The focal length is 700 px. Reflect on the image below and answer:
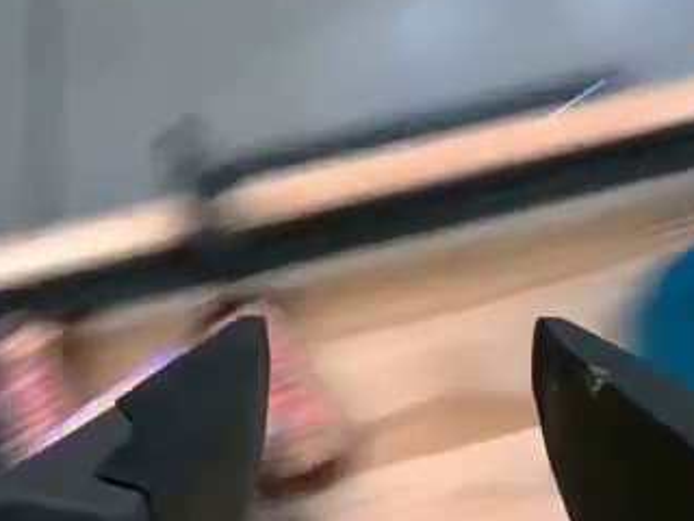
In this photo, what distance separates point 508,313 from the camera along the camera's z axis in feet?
1.043

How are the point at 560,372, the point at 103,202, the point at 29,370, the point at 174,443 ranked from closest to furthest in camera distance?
the point at 174,443 < the point at 560,372 < the point at 29,370 < the point at 103,202

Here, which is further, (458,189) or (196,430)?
(458,189)

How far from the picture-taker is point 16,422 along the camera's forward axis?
28.8 centimetres

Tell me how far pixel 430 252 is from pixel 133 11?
121.3 cm

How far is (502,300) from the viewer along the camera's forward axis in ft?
1.049

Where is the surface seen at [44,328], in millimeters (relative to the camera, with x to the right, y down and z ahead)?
(-130, 29, 302)

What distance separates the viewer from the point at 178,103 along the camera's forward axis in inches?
50.79

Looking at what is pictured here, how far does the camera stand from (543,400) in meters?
0.101

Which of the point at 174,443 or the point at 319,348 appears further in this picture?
the point at 319,348

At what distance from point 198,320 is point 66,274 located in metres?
0.062

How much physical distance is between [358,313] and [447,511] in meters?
0.092

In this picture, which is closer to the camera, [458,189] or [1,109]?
[458,189]

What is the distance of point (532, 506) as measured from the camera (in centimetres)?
29.9

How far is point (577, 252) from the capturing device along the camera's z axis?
323mm

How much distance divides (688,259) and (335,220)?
15.8cm

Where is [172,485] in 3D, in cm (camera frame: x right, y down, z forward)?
(-1.5, 2.0, 6.2)

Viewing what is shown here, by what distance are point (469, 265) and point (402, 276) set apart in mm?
31

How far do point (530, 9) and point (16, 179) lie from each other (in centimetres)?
100.8

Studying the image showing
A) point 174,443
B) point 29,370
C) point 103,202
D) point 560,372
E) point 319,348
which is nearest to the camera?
point 174,443

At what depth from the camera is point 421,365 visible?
314 mm

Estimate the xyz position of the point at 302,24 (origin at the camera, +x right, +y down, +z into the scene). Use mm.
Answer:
(-85, -450, 1326)

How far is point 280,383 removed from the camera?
0.291 metres
